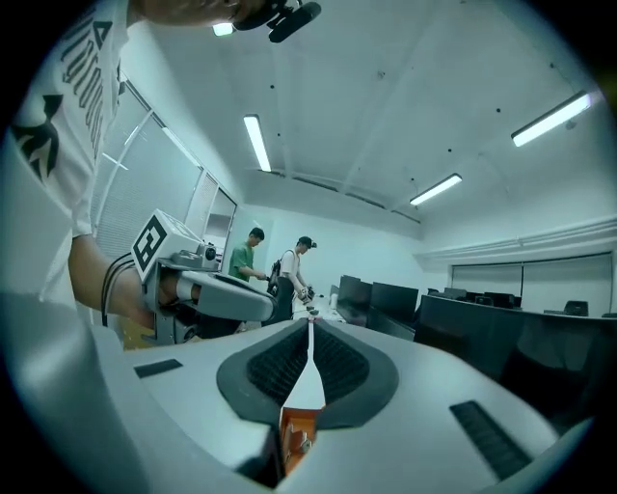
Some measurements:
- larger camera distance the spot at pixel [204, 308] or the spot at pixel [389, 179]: spot at pixel [389, 179]
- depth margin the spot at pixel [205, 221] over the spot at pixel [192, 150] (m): 0.71
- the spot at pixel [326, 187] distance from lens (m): 3.72
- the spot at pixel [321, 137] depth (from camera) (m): 2.36
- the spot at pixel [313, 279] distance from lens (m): 3.24
